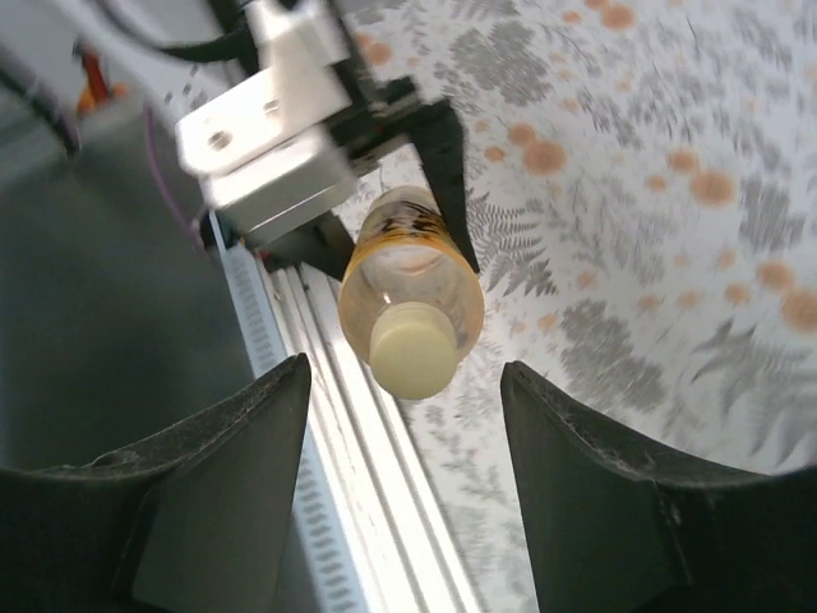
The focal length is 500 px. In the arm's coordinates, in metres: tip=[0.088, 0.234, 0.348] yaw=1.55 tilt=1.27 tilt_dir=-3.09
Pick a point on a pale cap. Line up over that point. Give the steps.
Pale cap: at (412, 349)
Where the gripper would land: (418, 385)
Gap right in the picture ≈ -0.001 m
Gap up in the picture ≈ 0.011 m
Picture right, in the arm's axes = (cos(yaw), sin(yaw)) = (cos(1.55), sin(1.55)) = (0.021, 1.000)
Picture up, in the arm's axes = (-sin(yaw), cos(yaw)) = (-1.000, 0.021)
Move = gap right × picture right + gap up × picture up = -0.001 × (0.021, 1.000) + 0.011 × (-1.000, 0.021) = (-0.011, -0.001) m
Target = tip + move = (0.088, 0.234) + (-0.011, -0.001) = (0.077, 0.233) m
Length of the move = √((-0.011)² + (-0.001)²) = 0.011 m
Lined up before moving (within 0.02 m)? 0.011 < 0.02, so yes
